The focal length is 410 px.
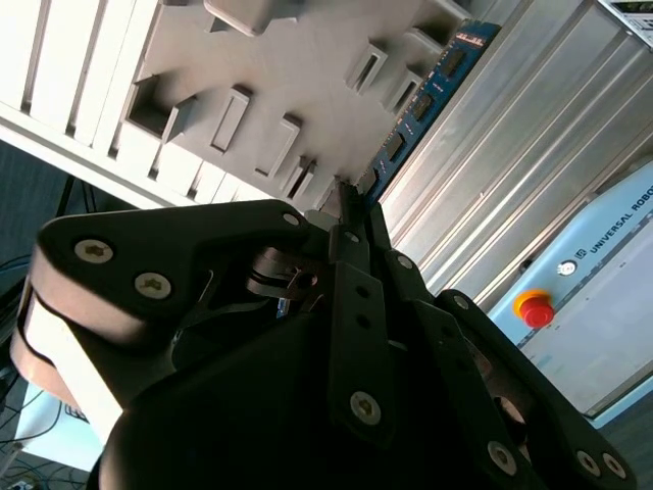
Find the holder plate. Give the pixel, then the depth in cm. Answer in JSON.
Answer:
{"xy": [287, 71], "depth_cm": 32.5}

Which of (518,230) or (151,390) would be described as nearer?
(151,390)

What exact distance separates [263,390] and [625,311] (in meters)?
0.467

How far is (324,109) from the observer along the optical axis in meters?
0.340

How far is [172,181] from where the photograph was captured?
0.385 m

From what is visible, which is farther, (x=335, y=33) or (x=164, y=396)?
(x=335, y=33)

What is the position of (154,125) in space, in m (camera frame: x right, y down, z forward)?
(-0.139, -0.095, 0.328)

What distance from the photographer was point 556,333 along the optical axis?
419 mm

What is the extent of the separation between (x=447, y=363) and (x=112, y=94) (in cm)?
36.7

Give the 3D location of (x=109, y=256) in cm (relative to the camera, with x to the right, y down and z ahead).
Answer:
(-4.1, 0.3, 7.7)

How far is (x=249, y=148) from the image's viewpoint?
1.176 ft

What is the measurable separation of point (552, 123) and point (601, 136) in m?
0.047

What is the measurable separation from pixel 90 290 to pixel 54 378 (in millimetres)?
32

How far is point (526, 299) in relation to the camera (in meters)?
0.388

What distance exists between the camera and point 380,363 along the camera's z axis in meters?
0.081

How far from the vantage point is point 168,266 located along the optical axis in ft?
0.266

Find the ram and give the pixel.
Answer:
(423, 102)

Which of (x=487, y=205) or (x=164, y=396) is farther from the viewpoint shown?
(x=487, y=205)

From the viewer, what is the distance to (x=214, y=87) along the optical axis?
0.333 m
